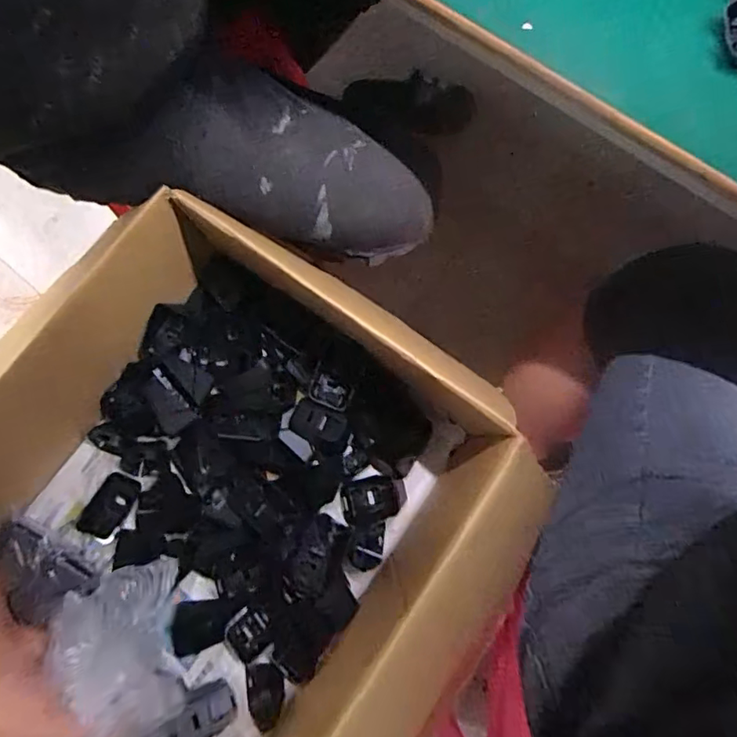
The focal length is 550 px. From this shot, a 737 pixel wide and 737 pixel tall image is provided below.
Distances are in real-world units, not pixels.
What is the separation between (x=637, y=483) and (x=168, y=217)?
46.1 cm

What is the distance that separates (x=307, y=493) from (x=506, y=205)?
784mm

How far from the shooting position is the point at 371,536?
2.070 ft

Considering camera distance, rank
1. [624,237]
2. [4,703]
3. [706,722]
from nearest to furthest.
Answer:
[706,722] → [4,703] → [624,237]

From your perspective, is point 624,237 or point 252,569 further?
point 624,237

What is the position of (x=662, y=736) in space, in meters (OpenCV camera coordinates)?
(0.176, 0.218, 0.374)

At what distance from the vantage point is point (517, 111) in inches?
43.51

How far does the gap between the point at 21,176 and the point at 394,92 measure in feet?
2.768

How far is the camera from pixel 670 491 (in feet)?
1.467

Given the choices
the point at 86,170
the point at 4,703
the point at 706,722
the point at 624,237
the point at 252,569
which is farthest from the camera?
the point at 624,237

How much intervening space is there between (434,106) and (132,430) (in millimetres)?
913

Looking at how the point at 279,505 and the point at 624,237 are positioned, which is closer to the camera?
the point at 279,505

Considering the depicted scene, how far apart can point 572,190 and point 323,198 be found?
74.6 centimetres

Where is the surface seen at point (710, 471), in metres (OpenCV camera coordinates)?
(0.256, 0.074, 0.443)

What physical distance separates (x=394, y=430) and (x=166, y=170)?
36.2 cm

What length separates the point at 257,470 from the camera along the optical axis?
60.2 cm

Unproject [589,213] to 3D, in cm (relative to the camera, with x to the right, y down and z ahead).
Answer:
(42.6, -30.7, 106.3)

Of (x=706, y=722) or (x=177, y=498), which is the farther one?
(x=177, y=498)

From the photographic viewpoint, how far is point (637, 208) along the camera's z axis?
1.011m

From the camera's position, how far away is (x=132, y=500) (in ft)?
2.115

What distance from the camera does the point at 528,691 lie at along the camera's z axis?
47.1cm

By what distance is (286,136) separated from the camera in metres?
0.494

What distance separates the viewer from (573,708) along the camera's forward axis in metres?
0.419
